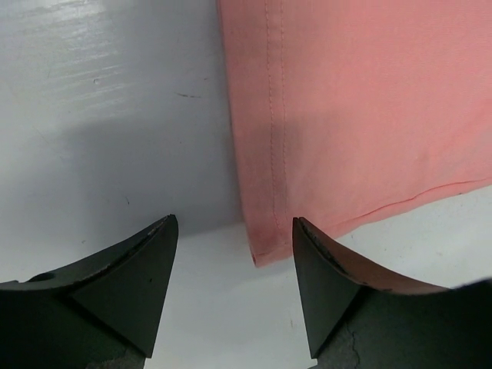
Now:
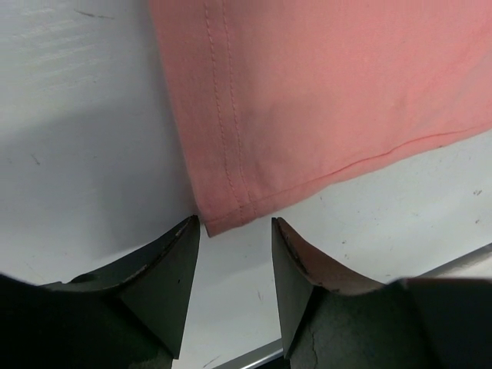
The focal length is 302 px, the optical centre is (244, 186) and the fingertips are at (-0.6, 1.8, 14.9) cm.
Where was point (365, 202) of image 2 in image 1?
[392, 241]
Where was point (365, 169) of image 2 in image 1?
[392, 212]
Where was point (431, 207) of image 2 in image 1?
[453, 246]
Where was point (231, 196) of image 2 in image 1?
[277, 233]
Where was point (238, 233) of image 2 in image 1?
[280, 265]
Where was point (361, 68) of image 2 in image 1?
[390, 128]
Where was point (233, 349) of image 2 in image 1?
out of view
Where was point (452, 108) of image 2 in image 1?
[470, 161]
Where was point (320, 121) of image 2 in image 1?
[354, 172]
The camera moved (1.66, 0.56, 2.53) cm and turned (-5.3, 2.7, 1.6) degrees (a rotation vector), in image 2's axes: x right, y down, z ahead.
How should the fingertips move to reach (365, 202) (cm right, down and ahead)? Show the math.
Match in image 1: (392, 241)
Lens distortion: small
Corrected for the turn = (392, 241) rotated by (5.3, -2.7, -1.6) degrees = (374, 208)
Shift in x = 374 − 365 = 9 px, too small to triangulate
Estimated depth ≈ 18.8 cm
Right of the camera = (x − centre x) × depth / focal length = (365 − 244) × 18.8 / 302 = 7.5 cm
Down from the camera = (y − centre y) × depth / focal length = (202 − 186) × 18.8 / 302 = 1.0 cm
Offset = (right, down, depth) − fingertips = (7.5, 1.0, 18.8) − (-0.6, 1.8, 14.9) = (8.1, -0.8, 3.9) cm
Between the fingers? no
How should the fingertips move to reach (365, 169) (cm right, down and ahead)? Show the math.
Match in image 1: (392, 212)
Lens distortion: small
Corrected for the turn = (392, 212) rotated by (5.3, -2.7, -1.6) degrees = (375, 180)
Shift in y = 180 − 169 = 11 px
Pixels from centre = 180 − 186 = -6 px
Depth = (focal length × move down − pixels from centre × move ahead) / shift = (302 × 0.56 − (-6) × 2.53) / 11 = (169.12 − (-15.18)) / 11 = 184.3 / 11 = 16.8 cm
Right of the camera = (x − centre x) × depth / focal length = (365 − 244) × 16.8 / 302 = 6.7 cm
Down from the camera = (y − centre y) × depth / focal length = (169 − 186) × 16.8 / 302 = -0.9 cm
Offset = (right, down, depth) − fingertips = (6.7, -0.9, 16.8) − (-0.6, 1.8, 14.9) = (7.3, -2.7, 1.9) cm
Between the fingers? no
